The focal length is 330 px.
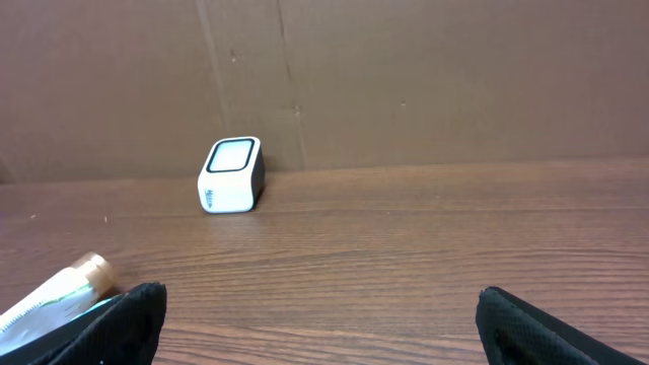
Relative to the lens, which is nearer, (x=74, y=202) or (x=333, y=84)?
(x=333, y=84)

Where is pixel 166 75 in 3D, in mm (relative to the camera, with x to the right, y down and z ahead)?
(-298, -204, 631)

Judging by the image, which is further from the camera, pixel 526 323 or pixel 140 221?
pixel 140 221

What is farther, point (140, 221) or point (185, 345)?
point (140, 221)

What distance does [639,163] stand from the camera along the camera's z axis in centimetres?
52.6

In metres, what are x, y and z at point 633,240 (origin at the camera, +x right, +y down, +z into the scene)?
(0.353, 0.068, 0.369)

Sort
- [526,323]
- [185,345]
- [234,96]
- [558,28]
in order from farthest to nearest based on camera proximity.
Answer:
[234,96], [558,28], [185,345], [526,323]

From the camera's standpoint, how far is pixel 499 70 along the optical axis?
0.532 meters

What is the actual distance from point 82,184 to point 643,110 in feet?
3.574

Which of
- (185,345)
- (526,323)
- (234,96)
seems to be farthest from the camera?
(234,96)

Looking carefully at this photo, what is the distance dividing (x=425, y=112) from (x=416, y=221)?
224mm

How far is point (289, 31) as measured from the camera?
560mm

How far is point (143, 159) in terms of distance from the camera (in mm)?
725

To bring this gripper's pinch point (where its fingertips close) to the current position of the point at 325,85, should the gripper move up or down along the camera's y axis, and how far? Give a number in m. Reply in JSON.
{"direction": "up", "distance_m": 0.206}

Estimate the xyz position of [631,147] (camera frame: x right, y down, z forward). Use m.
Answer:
(0.520, -0.056, 0.548)

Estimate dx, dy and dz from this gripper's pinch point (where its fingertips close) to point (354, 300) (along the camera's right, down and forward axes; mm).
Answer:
(34, 88, 244)

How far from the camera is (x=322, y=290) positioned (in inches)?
14.08

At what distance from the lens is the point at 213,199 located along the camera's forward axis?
52.6 centimetres

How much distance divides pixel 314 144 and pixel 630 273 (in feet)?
1.570

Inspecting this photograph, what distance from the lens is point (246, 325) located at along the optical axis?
32.5 cm

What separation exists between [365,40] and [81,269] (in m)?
0.505

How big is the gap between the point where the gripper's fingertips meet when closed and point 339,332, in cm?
23.7

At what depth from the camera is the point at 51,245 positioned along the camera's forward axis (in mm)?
509

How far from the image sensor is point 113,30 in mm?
611

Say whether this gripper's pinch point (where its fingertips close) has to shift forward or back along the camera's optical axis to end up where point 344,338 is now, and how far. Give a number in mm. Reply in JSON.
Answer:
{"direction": "forward", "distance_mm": 205}

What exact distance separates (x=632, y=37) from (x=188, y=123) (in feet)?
2.492

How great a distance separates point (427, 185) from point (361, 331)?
1.010 feet
